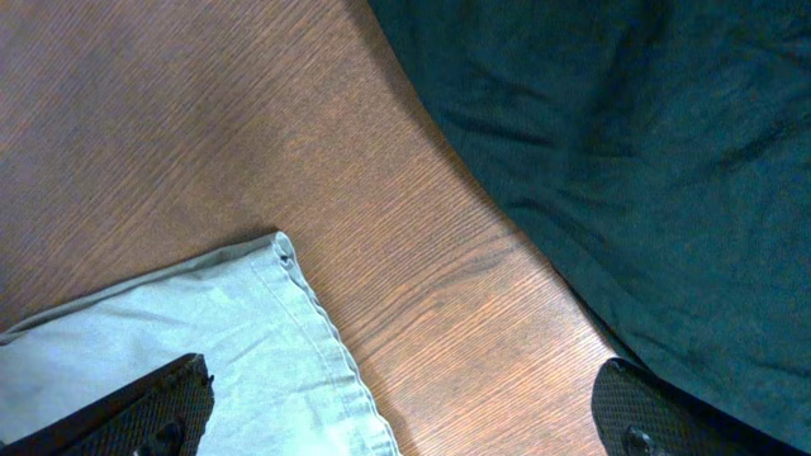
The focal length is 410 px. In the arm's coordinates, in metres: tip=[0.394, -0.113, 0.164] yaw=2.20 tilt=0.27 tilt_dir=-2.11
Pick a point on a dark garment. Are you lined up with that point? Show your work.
Dark garment: pixel (621, 108)
Where the gripper would land: (432, 232)
Offset right in the picture ≈ 0.108 m
Offset up in the picture ≈ 0.076 m
Picture right, in the arm's axes = (cos(yaw), sin(yaw)) = (cos(2.20), sin(2.20)) = (-0.589, 0.808)
Picture up, in the arm's axes = (-sin(yaw), cos(yaw)) = (-0.808, -0.589)
Move = offset right × picture right + offset up × picture up = 0.108 × (-0.589, 0.808) + 0.076 × (-0.808, -0.589) = (-0.125, 0.043) m
New position = tip + move = (0.394, -0.113) + (-0.125, 0.043) = (0.269, -0.070) m
Length of the move = √((-0.125)² + 0.043²) = 0.132 m
Lined up (within 0.02 m)? 0.132 ≥ 0.02, so no
